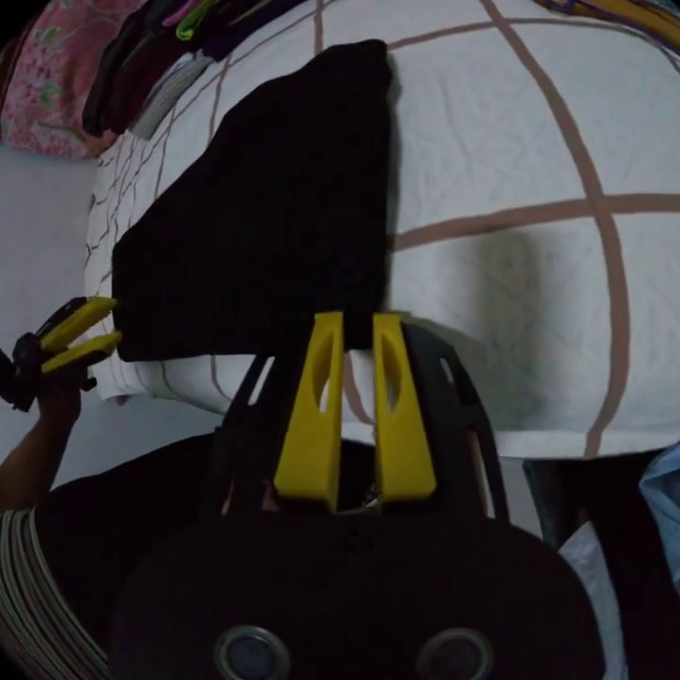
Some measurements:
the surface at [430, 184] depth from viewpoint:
21.2cm
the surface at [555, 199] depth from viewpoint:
15.2cm
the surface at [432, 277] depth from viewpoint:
22.4cm
